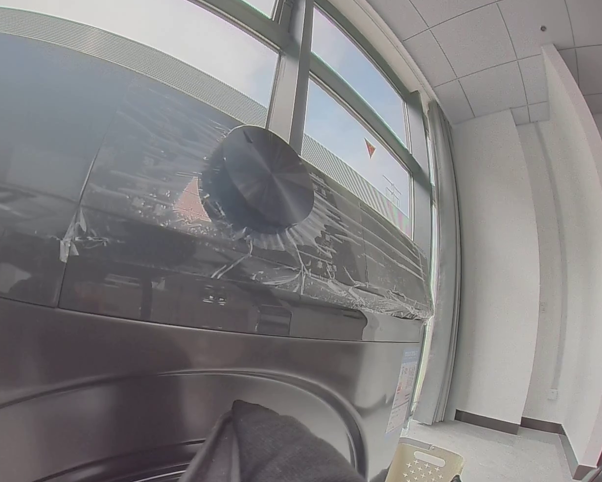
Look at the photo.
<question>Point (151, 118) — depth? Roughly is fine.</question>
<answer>Approximately 0.10 m</answer>
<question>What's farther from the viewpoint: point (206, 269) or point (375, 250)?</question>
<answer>Point (375, 250)</answer>
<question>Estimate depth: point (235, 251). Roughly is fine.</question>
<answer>Approximately 0.12 m</answer>
